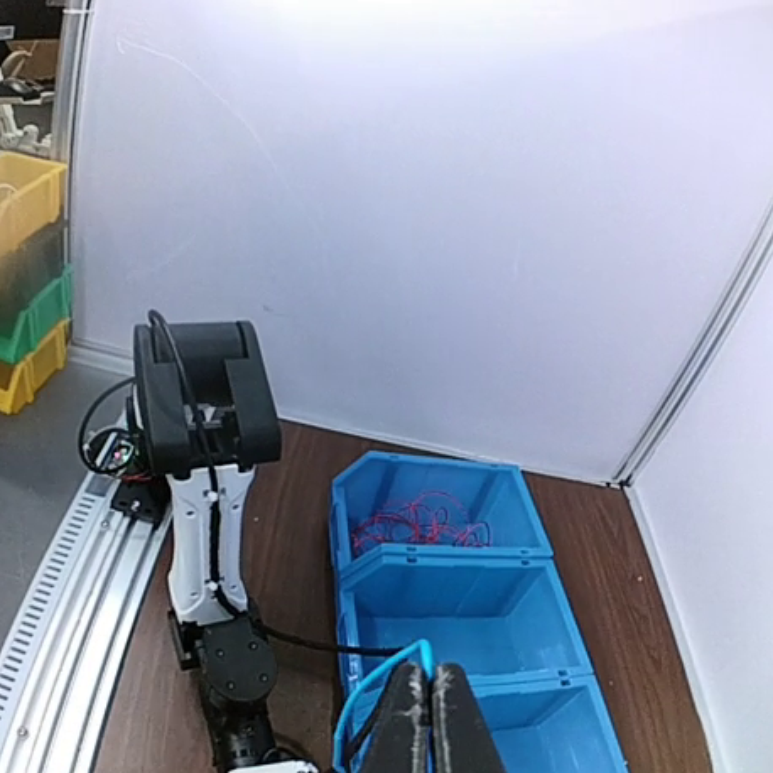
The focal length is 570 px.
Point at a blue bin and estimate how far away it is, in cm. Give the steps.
Location: (473, 507)
Edge pixels: (331, 516), (531, 498)
Size in pixels = sqrt((531 - 331)**2 + (516 - 498)**2) = 201 px
Physical size ~ 24.6 cm
Depth = focal length * physical size / size in pixels = 570 * 24.6 / 201 = 69.8 cm
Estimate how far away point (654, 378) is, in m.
0.911
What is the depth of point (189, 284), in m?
0.790
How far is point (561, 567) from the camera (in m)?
0.777
